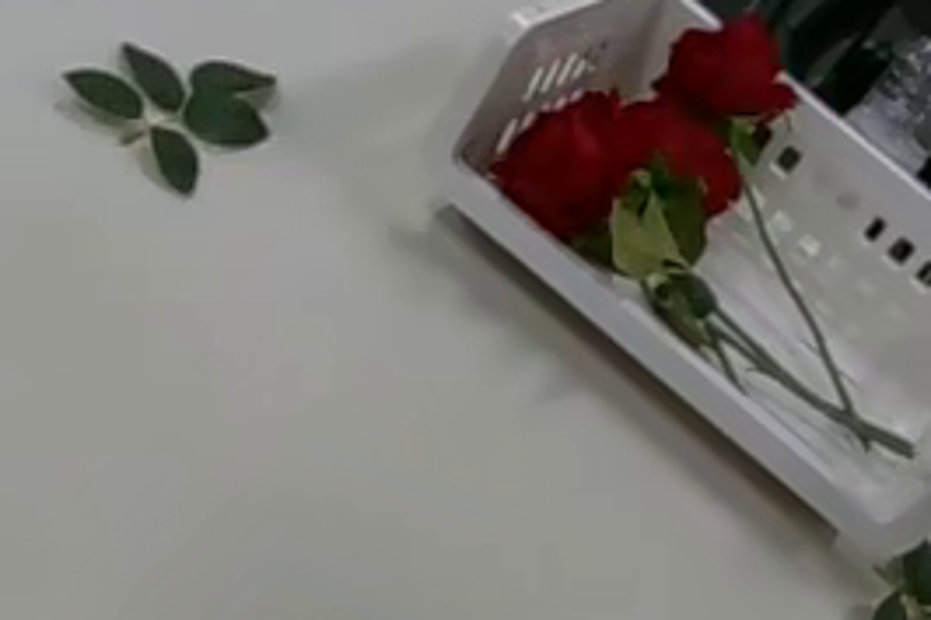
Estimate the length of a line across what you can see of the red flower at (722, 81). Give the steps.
True size: about 5.9 cm
Edges: (707, 30), (734, 117)
Size in pixels = sqrt((734 - 707)^2 + (117 - 30)^2) = 91 px
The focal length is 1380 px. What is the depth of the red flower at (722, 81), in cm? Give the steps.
Depth = focal length * true size / size in pixels = 1380 * 5.9 / 91 = 89.5 cm
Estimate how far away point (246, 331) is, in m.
0.666
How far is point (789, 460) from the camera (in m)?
0.763
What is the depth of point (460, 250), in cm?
80.9
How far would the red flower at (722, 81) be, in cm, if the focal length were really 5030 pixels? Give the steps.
Depth = focal length * true size / size in pixels = 5030 * 5.9 / 91 = 326.1 cm
